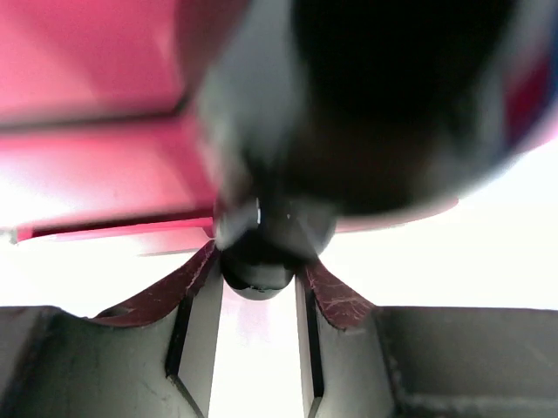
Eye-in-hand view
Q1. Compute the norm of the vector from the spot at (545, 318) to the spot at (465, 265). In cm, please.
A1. Around 17.0 centimeters, point to point.

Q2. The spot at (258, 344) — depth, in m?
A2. Its depth is about 0.163 meters.

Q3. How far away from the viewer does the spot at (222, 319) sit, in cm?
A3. It's 16.4 centimeters away.

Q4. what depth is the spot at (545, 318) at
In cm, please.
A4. It's 3.3 centimeters away.

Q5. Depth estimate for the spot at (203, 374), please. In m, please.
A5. 0.105 meters or so.

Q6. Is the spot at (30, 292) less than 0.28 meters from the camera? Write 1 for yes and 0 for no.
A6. 1

